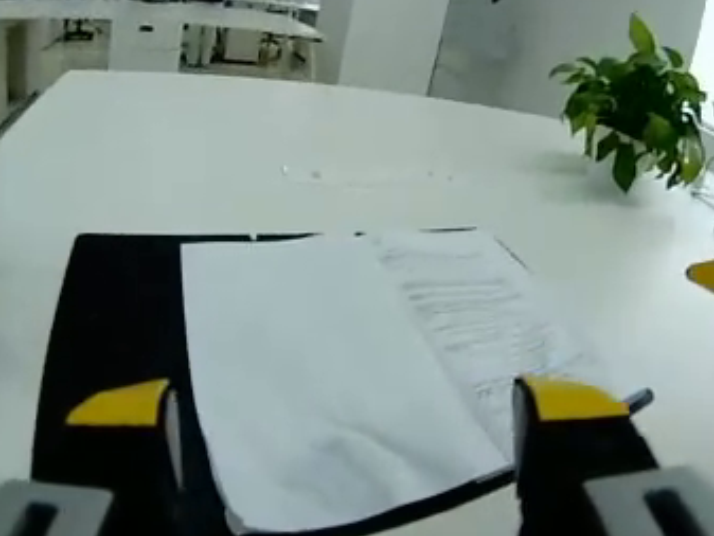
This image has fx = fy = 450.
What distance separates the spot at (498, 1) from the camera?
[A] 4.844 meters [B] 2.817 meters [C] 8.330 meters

[B] 2.817 meters

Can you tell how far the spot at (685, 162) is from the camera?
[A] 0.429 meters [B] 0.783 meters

[B] 0.783 meters

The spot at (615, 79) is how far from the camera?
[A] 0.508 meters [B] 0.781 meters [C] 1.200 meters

[B] 0.781 meters

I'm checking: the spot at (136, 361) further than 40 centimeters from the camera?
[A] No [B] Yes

[A] No

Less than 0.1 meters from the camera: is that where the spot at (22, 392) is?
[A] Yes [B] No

[B] No

